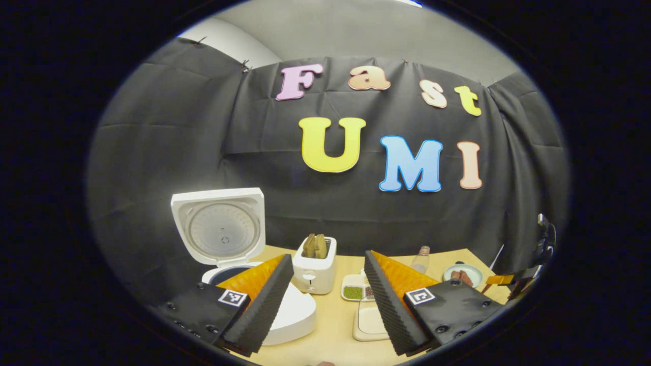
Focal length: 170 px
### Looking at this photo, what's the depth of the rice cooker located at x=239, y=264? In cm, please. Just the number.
41.8

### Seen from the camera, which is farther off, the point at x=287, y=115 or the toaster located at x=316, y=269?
point at x=287, y=115

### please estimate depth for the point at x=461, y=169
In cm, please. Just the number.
69.8

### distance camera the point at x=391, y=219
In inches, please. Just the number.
31.7

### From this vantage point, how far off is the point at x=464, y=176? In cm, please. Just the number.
69.5

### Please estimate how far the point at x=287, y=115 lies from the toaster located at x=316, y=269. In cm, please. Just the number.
89.4

